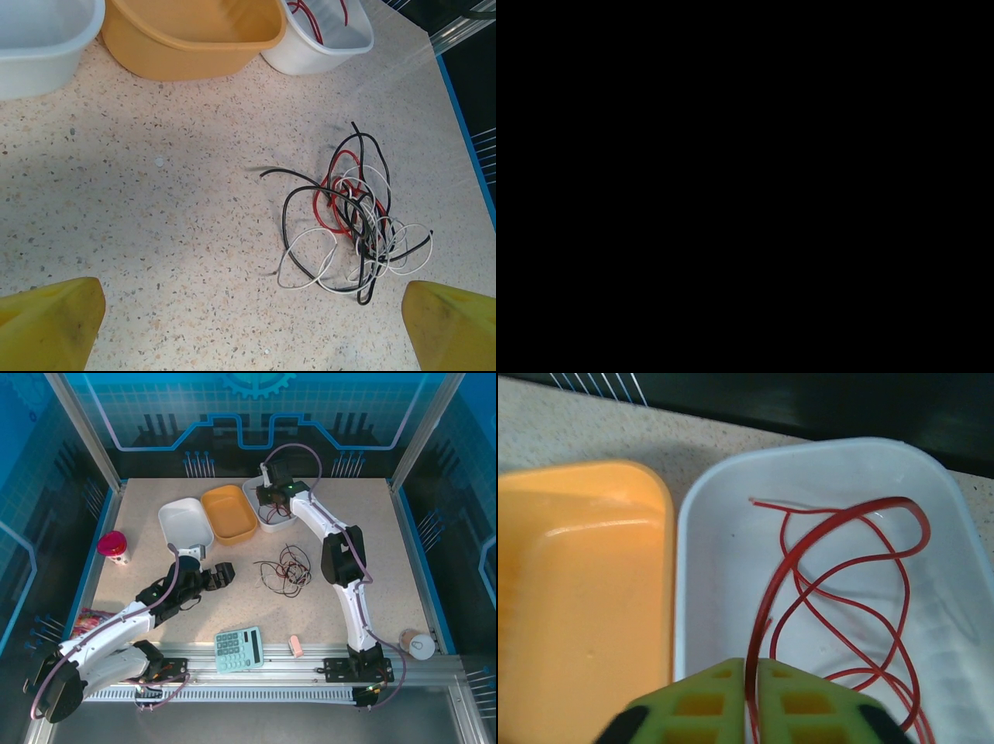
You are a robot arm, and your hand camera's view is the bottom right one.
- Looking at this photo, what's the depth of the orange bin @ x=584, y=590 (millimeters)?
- Estimated at 240 mm.
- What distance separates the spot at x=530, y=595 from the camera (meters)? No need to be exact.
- I'd say 0.24 m.
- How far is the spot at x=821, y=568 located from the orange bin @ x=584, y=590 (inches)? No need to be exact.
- I get 7 in.
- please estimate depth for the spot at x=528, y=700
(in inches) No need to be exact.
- It's roughly 8 in from the lens.
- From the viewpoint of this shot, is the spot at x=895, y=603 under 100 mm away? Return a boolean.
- False
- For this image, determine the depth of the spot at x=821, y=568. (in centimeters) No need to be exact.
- It's roughly 23 cm from the lens.
